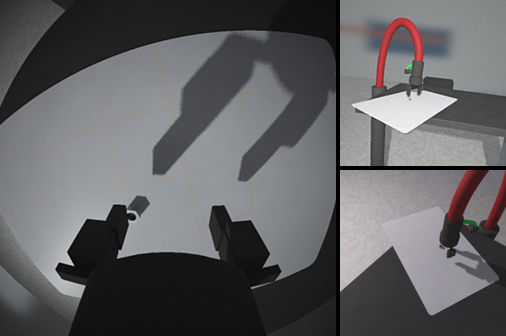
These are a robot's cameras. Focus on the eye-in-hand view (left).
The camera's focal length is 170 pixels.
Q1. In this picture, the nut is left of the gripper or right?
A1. left

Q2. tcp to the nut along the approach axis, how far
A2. 1.9 cm

